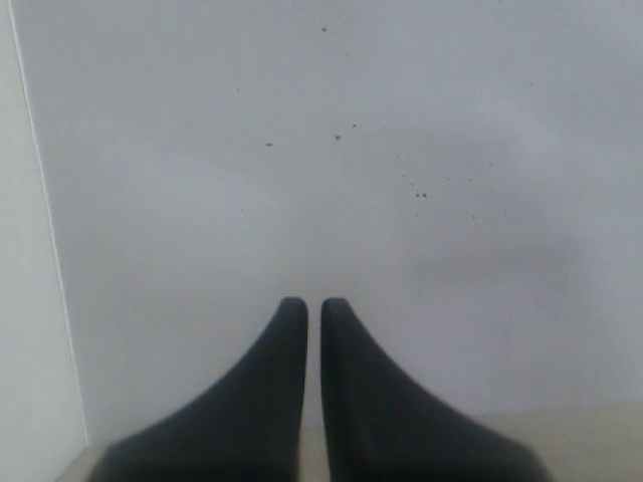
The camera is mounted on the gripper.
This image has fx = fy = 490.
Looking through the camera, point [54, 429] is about 0.664 m away.
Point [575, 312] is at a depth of 0.680 m.
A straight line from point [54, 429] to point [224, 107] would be 0.482 m long.
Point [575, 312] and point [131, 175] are 0.627 m apart.
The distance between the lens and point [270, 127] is 0.648 m.
